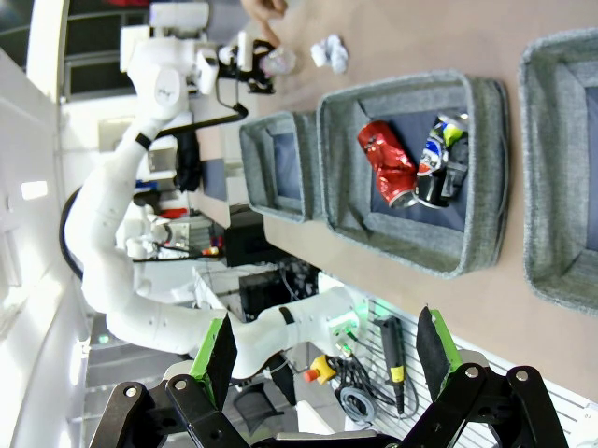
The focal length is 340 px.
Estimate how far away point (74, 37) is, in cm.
429.0
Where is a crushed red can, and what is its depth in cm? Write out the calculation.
Pixel: (387, 156)
Edge pixels: (374, 170), (409, 156)
Apparent size = √((409 - 374)² + (170 - 156)²) = 38 px
Physical size ≈ 5.3 cm
Depth = focal length · physical size / apparent size = 340 · 5.3 / 38 = 47.4 cm
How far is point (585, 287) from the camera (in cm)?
23.7
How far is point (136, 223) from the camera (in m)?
1.553
